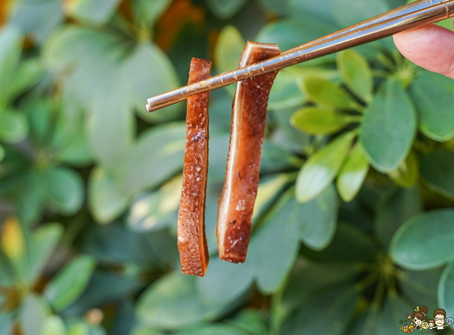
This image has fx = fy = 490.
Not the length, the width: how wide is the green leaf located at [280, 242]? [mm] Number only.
29
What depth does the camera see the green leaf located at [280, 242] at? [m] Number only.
0.299
